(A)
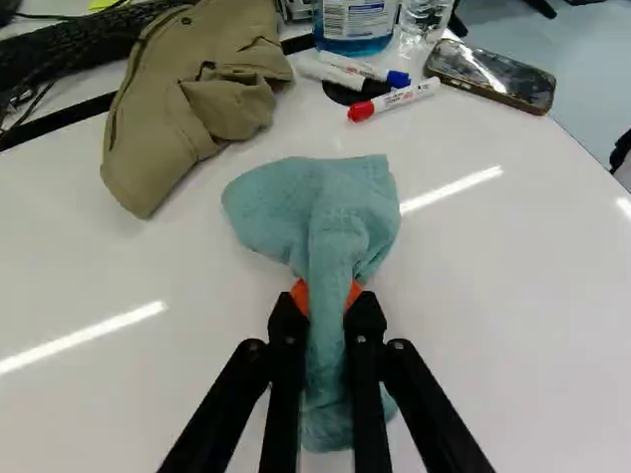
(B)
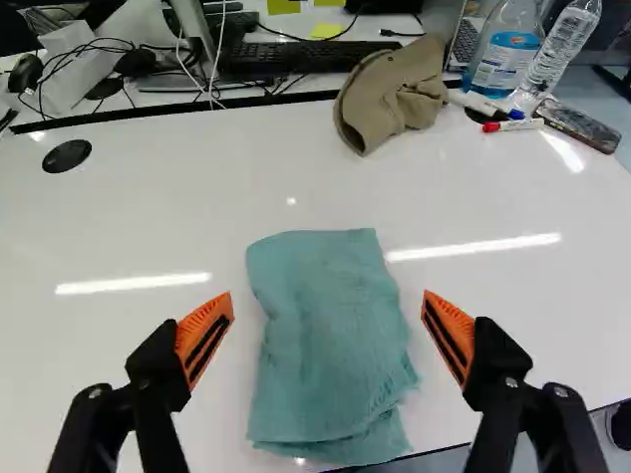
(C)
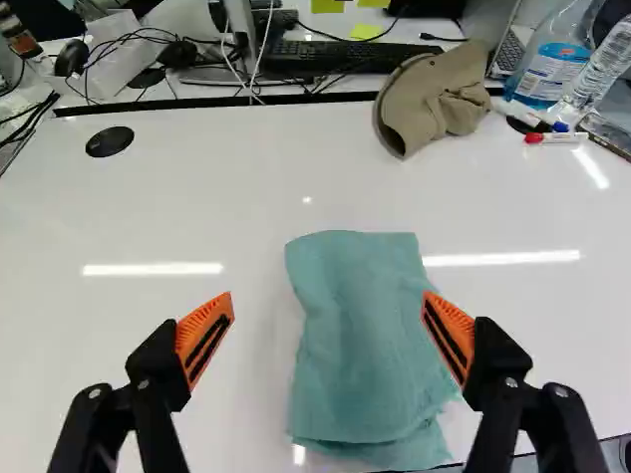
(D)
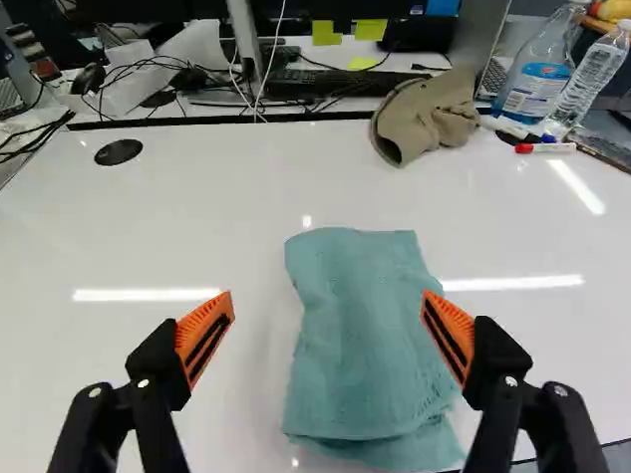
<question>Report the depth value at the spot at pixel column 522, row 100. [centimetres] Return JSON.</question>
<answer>{"result_cm": 48.7}</answer>
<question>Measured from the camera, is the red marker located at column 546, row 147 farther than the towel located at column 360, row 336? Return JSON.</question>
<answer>{"result": true}</answer>
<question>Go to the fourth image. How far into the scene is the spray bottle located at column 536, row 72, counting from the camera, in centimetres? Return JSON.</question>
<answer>{"result_cm": 44.8}</answer>
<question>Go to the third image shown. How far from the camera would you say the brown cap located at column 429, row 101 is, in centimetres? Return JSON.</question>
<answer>{"result_cm": 44.3}</answer>
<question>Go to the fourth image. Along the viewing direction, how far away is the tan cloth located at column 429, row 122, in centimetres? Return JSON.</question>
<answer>{"result_cm": 46.4}</answer>
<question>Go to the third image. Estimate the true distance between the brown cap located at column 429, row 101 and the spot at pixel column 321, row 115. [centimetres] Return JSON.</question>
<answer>{"result_cm": 20.9}</answer>
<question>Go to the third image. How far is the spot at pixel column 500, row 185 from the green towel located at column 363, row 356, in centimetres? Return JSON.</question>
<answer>{"result_cm": 36.4}</answer>
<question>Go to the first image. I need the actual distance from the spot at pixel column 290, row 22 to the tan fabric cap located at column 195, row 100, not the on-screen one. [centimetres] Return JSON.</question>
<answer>{"result_cm": 23.4}</answer>
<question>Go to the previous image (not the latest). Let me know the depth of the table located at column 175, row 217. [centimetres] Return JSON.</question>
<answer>{"result_cm": 36.0}</answer>
